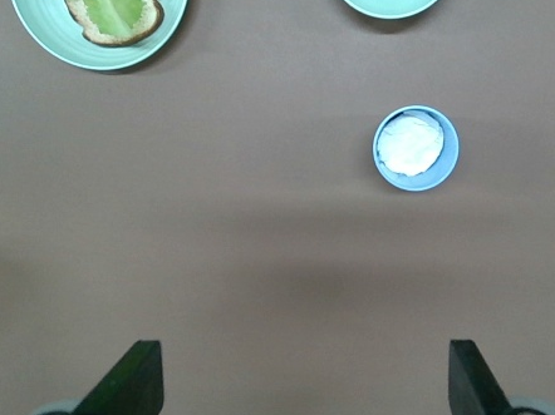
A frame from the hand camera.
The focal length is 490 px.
Straight-line range from the fingertips to the greyer cup at column 416, row 148: 37 centimetres.
